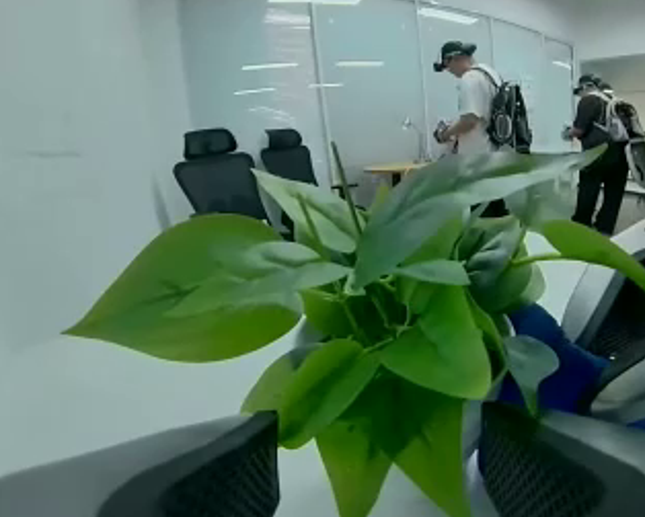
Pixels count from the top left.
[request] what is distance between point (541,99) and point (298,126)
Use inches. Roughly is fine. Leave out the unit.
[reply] 130
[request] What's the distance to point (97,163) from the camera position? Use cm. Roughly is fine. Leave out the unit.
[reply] 100
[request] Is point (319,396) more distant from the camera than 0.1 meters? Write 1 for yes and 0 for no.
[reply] 0
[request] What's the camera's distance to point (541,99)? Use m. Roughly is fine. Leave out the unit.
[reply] 3.25
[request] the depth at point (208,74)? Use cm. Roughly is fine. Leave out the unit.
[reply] 225
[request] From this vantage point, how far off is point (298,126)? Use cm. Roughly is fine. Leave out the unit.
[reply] 261
